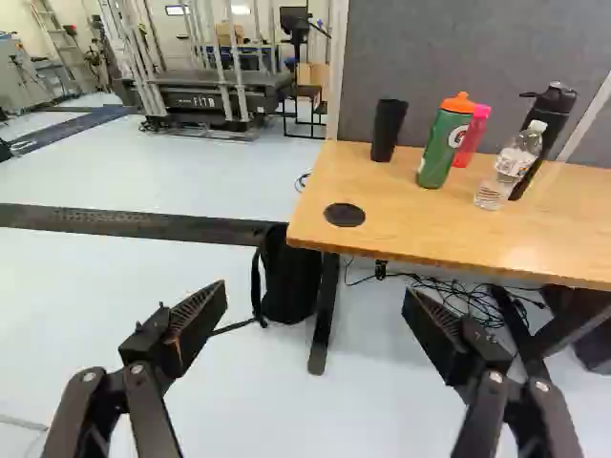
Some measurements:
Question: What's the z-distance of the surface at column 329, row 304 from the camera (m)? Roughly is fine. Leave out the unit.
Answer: 1.06

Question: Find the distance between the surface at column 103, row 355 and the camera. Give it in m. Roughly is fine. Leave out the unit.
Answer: 0.96

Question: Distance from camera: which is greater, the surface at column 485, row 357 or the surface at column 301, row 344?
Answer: surface at column 301, row 344

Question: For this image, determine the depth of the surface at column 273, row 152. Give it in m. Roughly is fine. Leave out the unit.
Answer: 2.67

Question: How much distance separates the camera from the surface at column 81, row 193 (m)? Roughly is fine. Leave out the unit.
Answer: 1.94

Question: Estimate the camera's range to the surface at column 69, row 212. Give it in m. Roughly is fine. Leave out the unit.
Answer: 1.71

